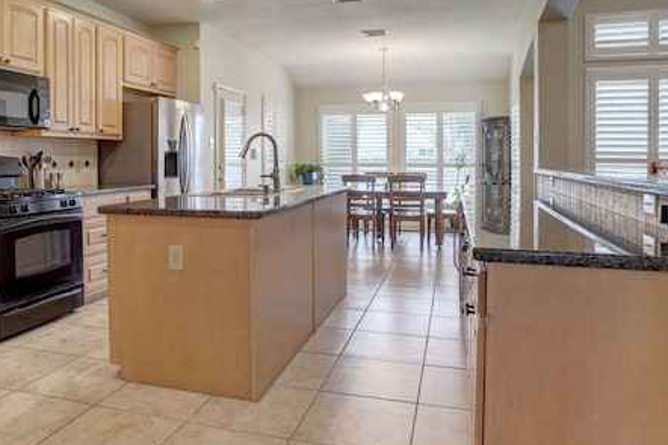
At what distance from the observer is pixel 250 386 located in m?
2.61

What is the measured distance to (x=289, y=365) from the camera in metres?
3.08

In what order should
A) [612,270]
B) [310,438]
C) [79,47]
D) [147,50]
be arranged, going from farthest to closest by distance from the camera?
[147,50] > [79,47] > [310,438] > [612,270]

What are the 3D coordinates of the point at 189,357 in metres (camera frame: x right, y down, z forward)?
(-0.70, 0.65, 2.69)

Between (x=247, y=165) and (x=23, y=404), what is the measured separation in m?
4.94

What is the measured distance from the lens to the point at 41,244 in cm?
361

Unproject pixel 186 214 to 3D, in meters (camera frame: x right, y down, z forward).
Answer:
(-0.69, -0.04, 2.60)

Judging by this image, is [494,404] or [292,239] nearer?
[494,404]

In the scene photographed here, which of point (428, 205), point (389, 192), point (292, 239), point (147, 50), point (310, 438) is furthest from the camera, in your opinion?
point (428, 205)

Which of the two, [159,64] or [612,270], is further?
[159,64]

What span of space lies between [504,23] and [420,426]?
499 centimetres

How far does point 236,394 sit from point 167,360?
395mm

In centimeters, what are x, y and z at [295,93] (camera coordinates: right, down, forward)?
(-66, -216, 955)

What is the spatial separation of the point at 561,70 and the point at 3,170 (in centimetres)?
423

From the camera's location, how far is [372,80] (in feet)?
30.2

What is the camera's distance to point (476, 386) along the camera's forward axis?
1.67 m

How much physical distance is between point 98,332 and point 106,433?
1462 mm

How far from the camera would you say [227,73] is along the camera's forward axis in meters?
6.50

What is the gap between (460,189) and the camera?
29.4 feet

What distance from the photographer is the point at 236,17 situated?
566 centimetres

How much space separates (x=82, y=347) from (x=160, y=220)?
1.18 metres

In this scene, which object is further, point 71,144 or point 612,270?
point 71,144

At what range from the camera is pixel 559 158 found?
4.61 m
